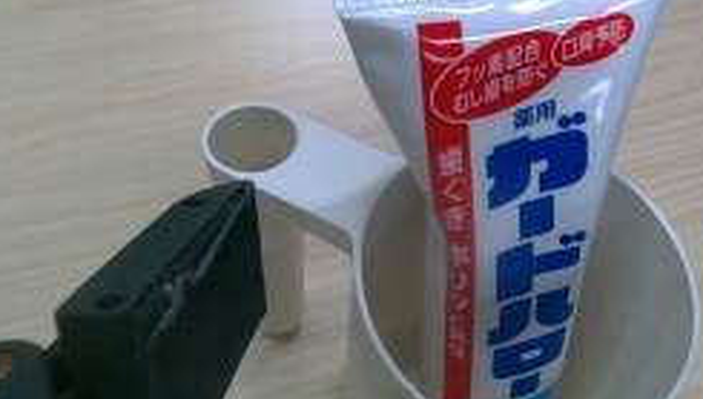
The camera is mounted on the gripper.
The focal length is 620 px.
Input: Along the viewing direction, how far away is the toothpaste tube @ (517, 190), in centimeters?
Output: 11.4 centimeters
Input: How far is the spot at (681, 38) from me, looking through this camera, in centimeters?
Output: 32.9 centimeters
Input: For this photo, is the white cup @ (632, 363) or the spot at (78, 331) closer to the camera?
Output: the spot at (78, 331)
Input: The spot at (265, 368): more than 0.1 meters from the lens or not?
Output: yes
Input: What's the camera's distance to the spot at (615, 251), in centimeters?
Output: 15.1 centimeters
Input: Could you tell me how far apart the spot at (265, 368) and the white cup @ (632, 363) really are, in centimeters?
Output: 12.0 centimeters
